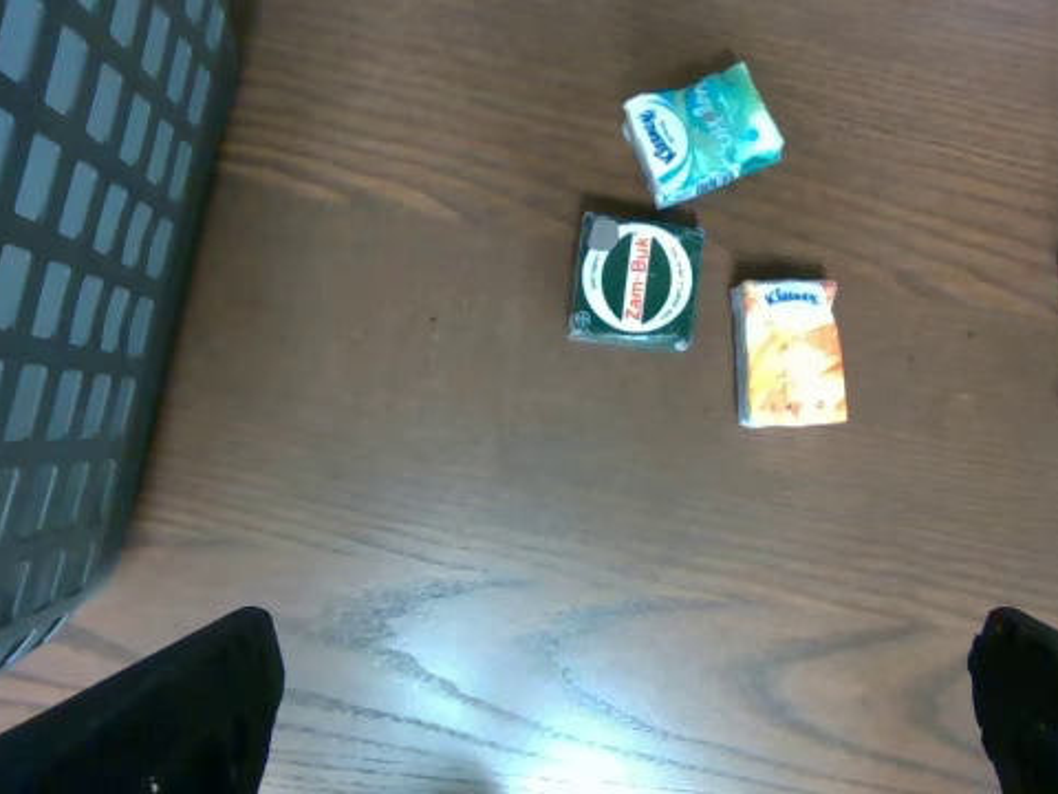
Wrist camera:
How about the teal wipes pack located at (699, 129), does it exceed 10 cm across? No.
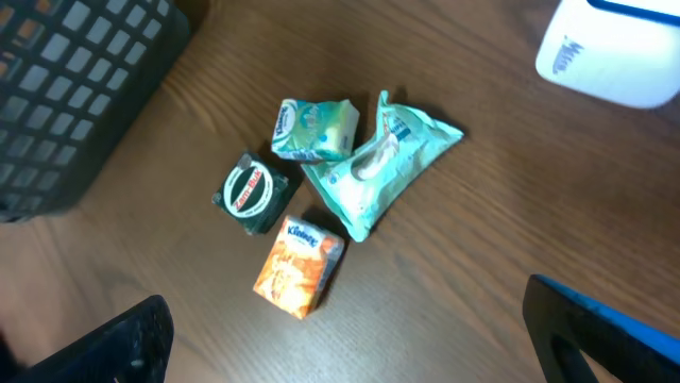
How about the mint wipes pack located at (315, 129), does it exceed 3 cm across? Yes.
